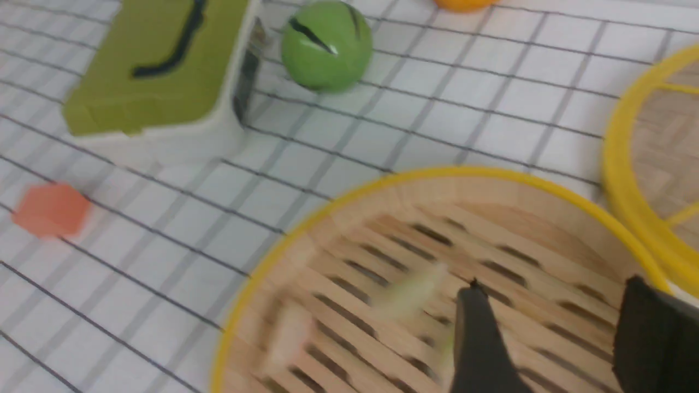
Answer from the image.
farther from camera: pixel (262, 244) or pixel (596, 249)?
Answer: Pixel (262, 244)
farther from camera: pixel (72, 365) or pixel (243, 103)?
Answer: Pixel (243, 103)
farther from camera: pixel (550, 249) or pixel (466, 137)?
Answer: Pixel (466, 137)
